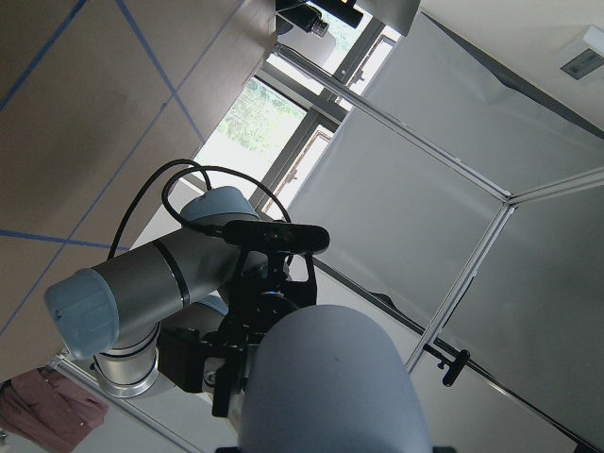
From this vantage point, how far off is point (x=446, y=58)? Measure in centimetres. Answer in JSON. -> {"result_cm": 260.6}
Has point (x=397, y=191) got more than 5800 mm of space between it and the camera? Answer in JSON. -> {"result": false}
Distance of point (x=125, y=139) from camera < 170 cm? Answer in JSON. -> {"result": true}
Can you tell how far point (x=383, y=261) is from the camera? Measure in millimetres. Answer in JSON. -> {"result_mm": 2539}
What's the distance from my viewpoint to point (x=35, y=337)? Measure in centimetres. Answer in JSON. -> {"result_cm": 109.6}
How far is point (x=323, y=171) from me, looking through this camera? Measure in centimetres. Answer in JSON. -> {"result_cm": 252.2}
